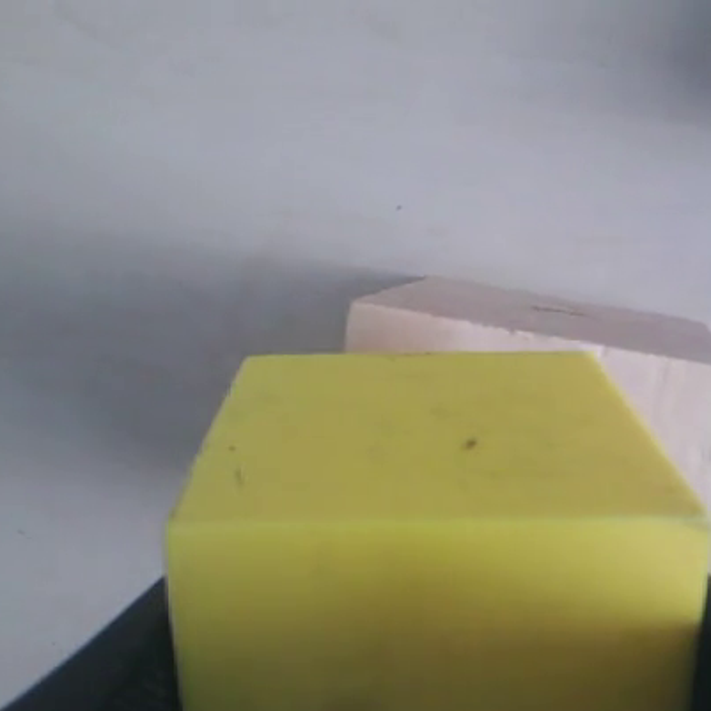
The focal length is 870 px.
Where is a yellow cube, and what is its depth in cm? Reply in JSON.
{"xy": [437, 557], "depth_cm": 8.9}
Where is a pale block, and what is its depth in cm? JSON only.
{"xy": [665, 362], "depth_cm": 17.2}
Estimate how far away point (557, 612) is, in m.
0.091
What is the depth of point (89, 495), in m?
0.303
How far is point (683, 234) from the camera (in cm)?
24.2
